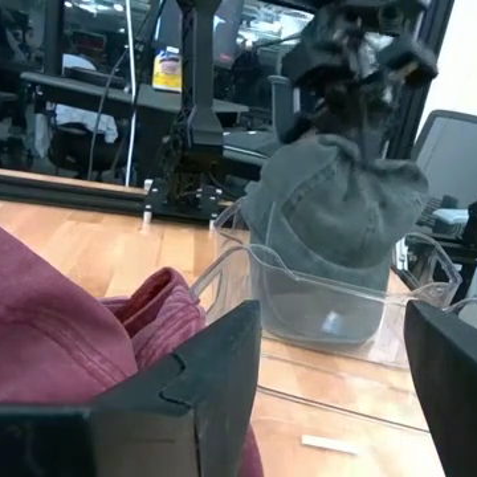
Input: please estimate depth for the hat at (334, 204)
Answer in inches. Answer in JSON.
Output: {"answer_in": 15.7}
